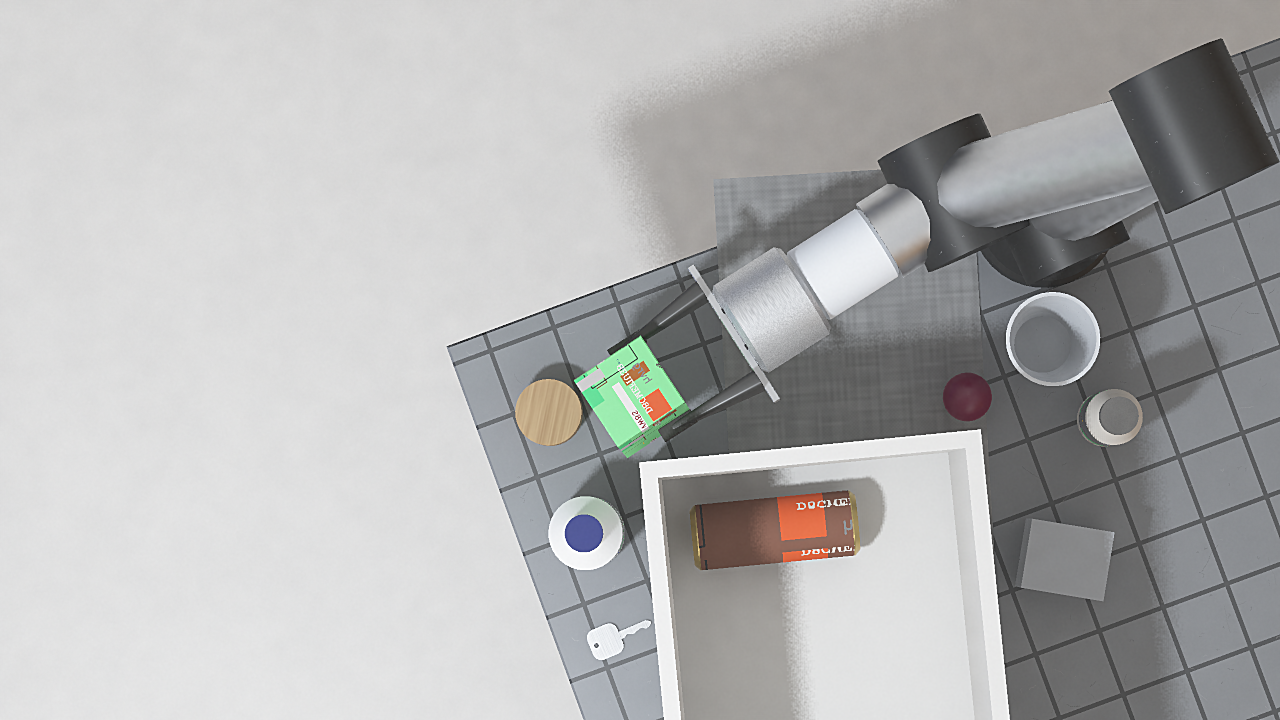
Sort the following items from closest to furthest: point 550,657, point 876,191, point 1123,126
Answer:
point 1123,126 < point 876,191 < point 550,657

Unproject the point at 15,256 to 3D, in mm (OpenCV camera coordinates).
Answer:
(-612, -101, 3723)

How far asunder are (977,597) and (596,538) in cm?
30.3

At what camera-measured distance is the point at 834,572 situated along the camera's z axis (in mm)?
3092

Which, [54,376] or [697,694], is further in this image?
[54,376]

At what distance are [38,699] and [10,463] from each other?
0.761ft

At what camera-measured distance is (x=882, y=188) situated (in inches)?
117.57

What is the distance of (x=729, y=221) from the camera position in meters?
3.11

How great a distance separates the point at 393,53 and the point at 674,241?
0.33 meters

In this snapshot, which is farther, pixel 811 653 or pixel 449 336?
pixel 449 336

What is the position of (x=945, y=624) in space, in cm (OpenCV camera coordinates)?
(24.8, 21.5, 308.8)

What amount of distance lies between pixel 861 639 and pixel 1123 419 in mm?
291

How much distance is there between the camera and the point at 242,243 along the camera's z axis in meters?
3.72

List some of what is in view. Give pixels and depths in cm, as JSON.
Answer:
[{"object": "can", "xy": [775, 530], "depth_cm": 304.1}, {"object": "box", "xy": [631, 396], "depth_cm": 295.4}]

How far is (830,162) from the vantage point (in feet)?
12.18

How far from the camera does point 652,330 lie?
2.99 m

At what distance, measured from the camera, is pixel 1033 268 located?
298.1 cm

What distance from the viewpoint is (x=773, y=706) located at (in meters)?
3.09
